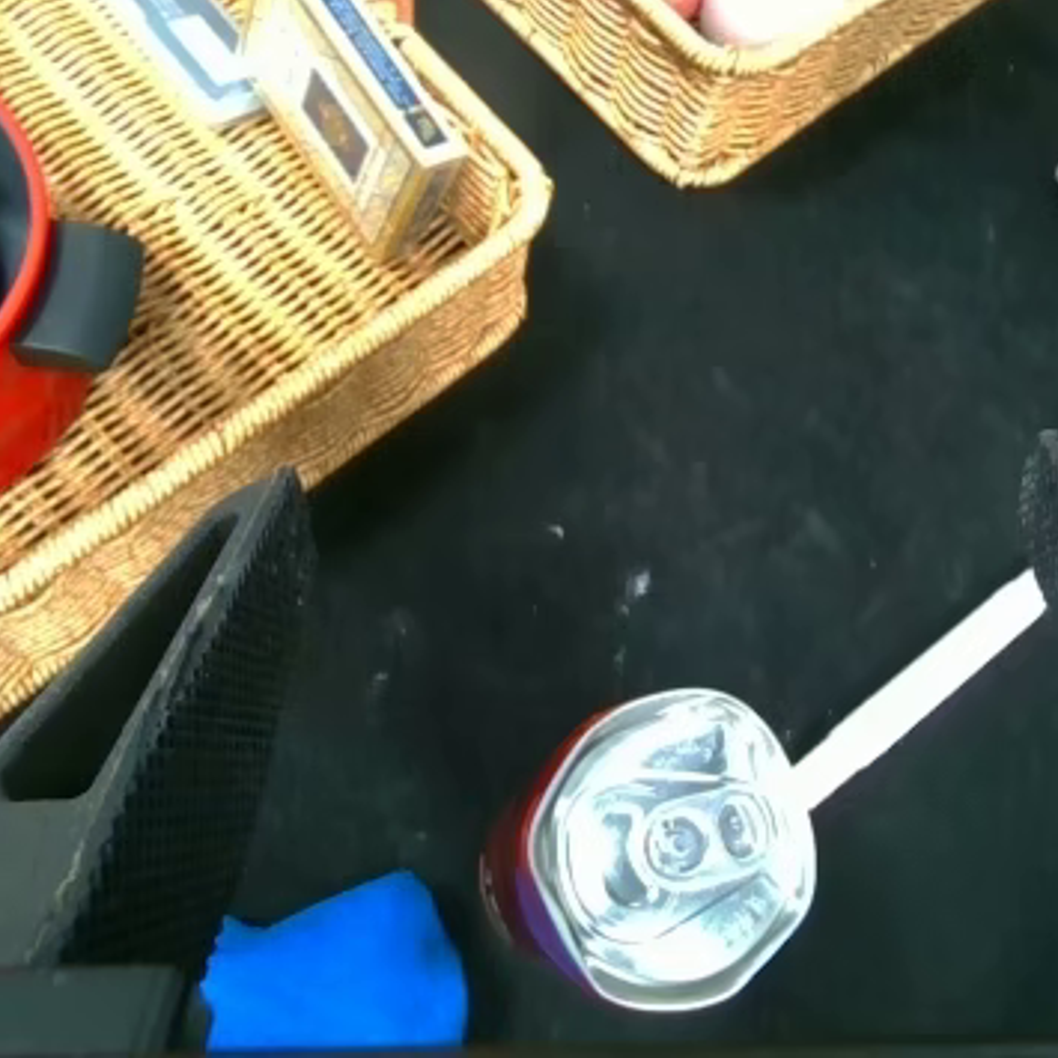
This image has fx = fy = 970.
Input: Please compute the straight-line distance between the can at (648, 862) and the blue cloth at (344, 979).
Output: About 0.12 m.
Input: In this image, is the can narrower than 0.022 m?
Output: Nope.
